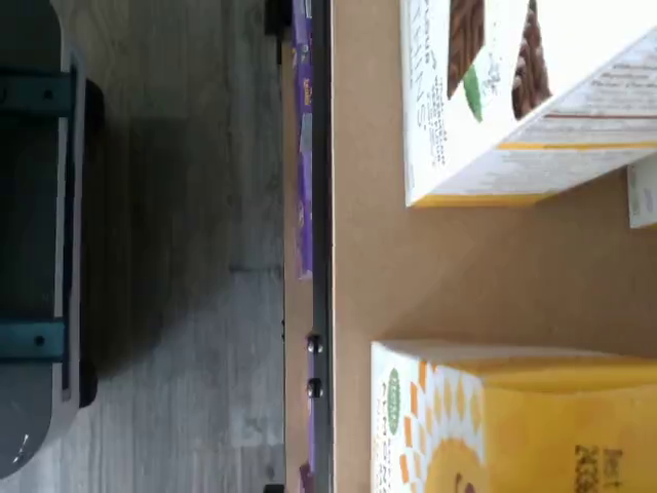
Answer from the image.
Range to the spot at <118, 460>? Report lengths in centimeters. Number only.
91.5
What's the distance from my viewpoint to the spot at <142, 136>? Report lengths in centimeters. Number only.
96.0
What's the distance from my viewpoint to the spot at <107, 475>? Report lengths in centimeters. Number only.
91.1
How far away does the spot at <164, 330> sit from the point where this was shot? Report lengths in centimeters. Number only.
93.8
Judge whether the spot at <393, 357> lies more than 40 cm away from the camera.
nope
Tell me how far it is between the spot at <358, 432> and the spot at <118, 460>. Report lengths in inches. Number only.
31.0
